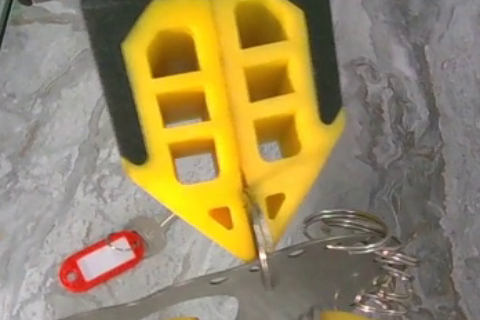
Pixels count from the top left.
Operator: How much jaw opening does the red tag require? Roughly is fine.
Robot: 0.02 metres.
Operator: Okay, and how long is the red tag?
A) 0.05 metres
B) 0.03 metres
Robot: A)
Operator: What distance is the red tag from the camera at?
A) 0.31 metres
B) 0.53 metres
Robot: A)
